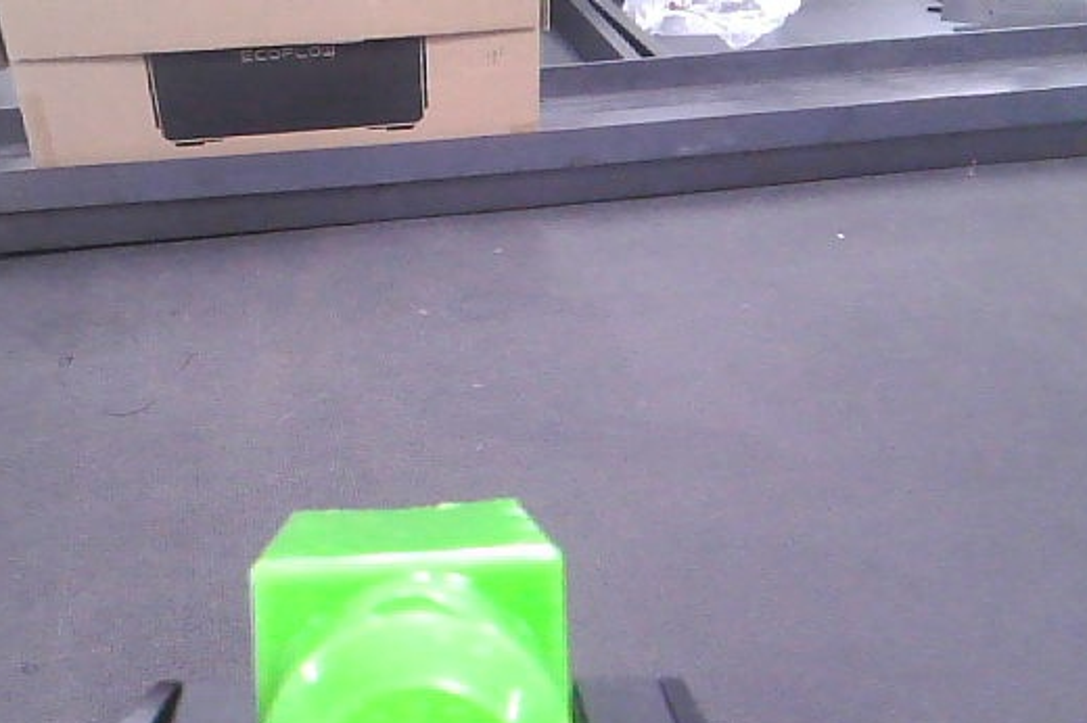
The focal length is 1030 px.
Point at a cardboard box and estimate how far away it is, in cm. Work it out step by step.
Position in the image: (122, 78)
Edges: (15, 82), (538, 82)
Size in pixels = 538 - 15 = 523 px
Real size: about 47.0 cm
Distance from the camera = focal length * real size / size in pixels = 1030 * 47.0 / 523 = 92.6 cm
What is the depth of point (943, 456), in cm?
70.3
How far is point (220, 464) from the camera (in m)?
0.719
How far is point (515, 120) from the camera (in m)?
1.002
